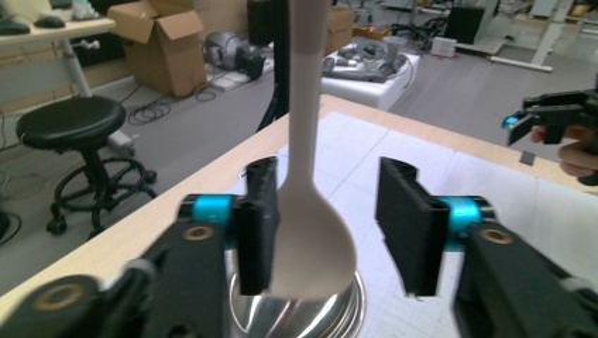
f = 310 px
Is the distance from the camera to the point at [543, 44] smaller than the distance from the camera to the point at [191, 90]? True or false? false
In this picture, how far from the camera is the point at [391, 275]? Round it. The camera is 0.3 m from the point at [391, 275].
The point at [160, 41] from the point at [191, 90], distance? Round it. 0.4 m
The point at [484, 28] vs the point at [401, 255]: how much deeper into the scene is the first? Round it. Depth difference is 3.2 m.
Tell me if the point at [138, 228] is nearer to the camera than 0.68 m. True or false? true
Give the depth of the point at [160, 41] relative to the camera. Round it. Around 1.9 m.
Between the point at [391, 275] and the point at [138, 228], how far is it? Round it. About 0.3 m apart.
